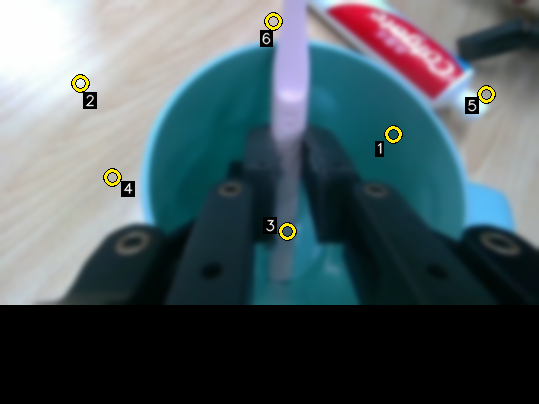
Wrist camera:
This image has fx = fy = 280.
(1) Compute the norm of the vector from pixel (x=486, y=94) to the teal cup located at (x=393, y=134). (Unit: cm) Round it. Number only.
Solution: 18
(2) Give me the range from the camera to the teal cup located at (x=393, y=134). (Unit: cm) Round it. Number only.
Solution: 10
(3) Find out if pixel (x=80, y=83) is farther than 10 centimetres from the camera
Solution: yes
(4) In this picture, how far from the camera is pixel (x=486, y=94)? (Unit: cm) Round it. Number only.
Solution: 22
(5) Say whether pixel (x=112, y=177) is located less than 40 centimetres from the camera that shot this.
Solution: yes
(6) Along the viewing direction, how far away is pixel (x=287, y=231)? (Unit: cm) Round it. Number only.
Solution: 11
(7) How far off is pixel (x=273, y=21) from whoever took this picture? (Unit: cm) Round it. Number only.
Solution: 23
